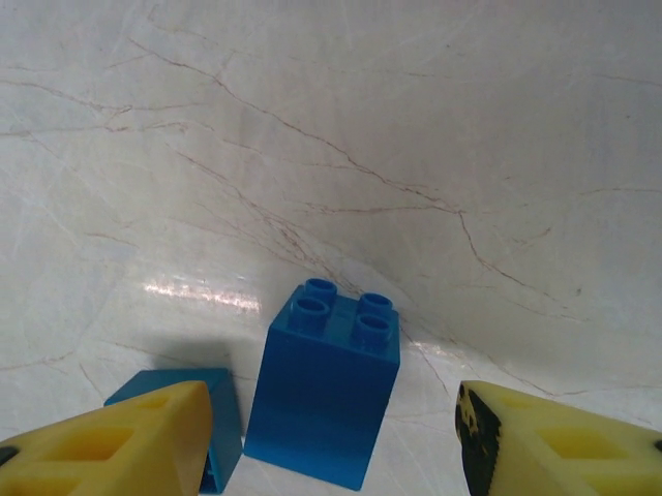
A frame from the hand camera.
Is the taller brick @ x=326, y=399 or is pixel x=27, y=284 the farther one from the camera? pixel x=27, y=284
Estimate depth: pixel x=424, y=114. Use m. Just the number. 0.108
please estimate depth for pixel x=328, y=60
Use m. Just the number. 0.108
